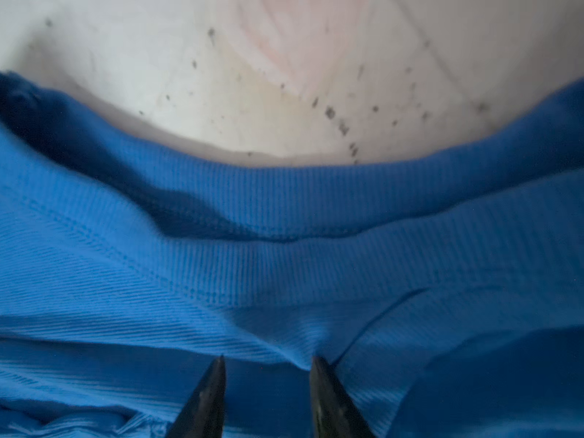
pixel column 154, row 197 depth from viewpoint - 8.1 centimetres
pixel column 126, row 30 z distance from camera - 7.0 centimetres
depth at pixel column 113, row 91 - 7.6 centimetres
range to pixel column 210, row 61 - 7.1 centimetres
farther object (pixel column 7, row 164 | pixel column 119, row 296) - Pixel column 119, row 296
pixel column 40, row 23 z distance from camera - 7.2 centimetres
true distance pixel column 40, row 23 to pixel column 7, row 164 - 4.3 centimetres
